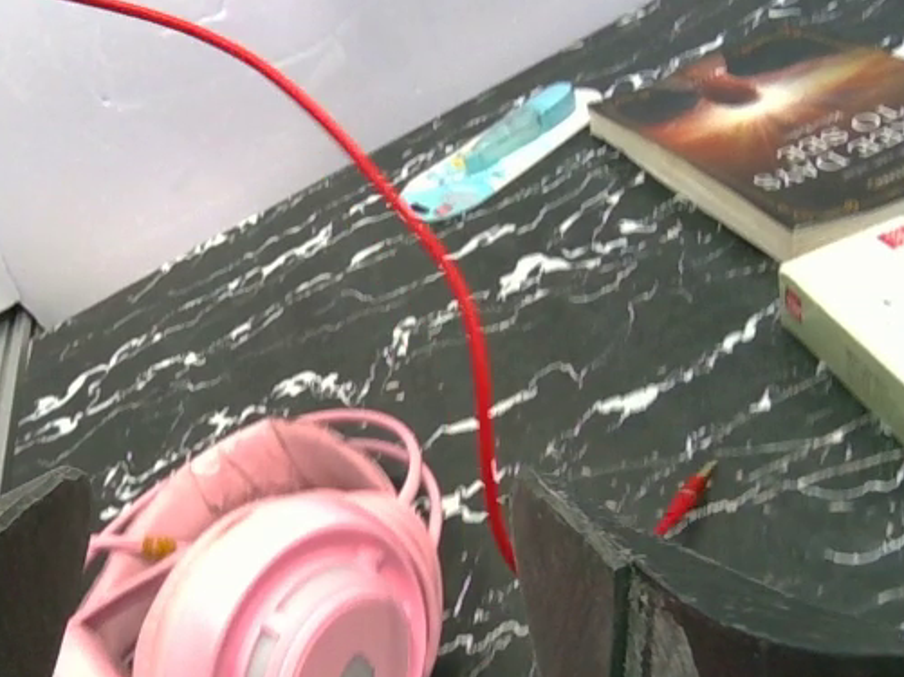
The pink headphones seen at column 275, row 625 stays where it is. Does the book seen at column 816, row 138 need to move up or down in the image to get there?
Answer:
down
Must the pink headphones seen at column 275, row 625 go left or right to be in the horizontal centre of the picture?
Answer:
right
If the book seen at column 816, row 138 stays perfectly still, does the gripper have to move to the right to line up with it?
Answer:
yep
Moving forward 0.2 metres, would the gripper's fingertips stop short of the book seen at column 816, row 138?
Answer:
yep
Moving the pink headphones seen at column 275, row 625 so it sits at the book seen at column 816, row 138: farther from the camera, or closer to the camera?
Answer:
farther
